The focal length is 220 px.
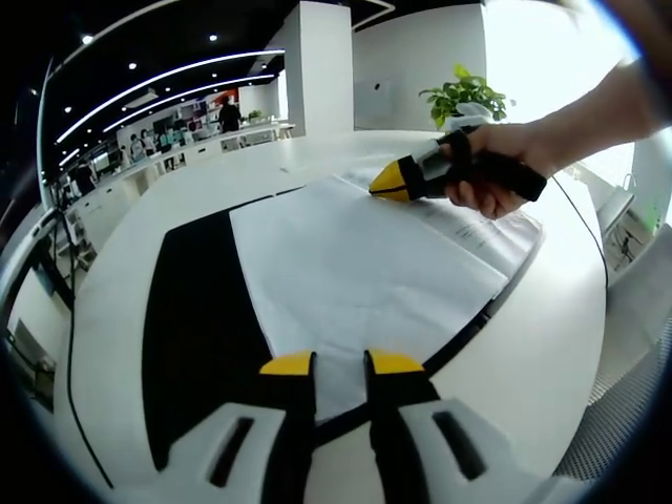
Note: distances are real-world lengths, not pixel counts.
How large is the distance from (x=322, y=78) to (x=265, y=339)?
3.025 meters

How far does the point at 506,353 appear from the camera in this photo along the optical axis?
10.9 cm

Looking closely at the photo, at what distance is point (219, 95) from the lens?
179.62 inches

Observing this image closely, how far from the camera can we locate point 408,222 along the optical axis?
0.229m

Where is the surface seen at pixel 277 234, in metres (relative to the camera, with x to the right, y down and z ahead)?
(-0.066, -0.019, 0.233)

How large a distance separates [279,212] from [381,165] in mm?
285

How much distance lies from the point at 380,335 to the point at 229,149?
454.5 cm

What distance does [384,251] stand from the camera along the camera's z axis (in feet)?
0.636

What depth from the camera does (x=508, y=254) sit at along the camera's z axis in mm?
175

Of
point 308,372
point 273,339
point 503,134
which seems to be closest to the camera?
point 308,372

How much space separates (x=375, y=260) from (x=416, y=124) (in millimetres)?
2996

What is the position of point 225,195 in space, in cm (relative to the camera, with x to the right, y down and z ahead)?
(-20.6, -10.2, 35.6)

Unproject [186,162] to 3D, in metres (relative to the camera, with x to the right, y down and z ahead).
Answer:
(-1.494, -0.882, 1.663)

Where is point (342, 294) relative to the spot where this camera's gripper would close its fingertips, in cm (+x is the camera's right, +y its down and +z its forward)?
(-0.1, -2.8, 4.4)

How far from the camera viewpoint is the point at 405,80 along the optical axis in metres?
2.232

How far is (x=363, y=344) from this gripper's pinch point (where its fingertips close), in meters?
0.016

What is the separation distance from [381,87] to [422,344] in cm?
356.1

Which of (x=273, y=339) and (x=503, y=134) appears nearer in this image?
(x=273, y=339)

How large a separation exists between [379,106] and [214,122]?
337.7 centimetres

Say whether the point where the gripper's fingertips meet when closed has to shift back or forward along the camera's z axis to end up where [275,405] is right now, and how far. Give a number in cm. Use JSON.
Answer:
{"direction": "back", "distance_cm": 5.2}

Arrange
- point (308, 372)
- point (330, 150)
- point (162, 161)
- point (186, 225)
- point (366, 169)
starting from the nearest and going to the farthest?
point (308, 372), point (186, 225), point (366, 169), point (330, 150), point (162, 161)

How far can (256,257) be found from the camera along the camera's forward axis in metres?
0.202

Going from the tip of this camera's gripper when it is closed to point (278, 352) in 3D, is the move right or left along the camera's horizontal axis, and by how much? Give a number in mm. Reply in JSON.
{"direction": "left", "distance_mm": 41}

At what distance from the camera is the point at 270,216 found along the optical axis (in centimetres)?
26.8

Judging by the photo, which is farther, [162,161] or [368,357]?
[162,161]

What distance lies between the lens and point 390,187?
0.252 meters

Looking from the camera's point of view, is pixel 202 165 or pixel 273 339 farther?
pixel 202 165
